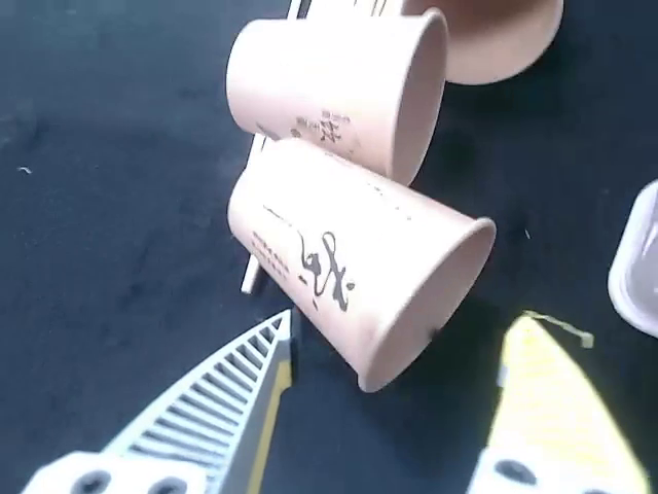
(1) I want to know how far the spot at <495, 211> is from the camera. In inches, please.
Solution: 8.7 in
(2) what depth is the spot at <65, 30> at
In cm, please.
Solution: 35.0 cm
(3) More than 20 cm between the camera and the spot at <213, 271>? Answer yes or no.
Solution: Yes
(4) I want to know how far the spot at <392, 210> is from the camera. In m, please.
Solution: 0.150 m
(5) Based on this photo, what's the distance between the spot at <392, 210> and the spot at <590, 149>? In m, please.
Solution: 0.136 m
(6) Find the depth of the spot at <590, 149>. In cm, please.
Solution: 22.6 cm
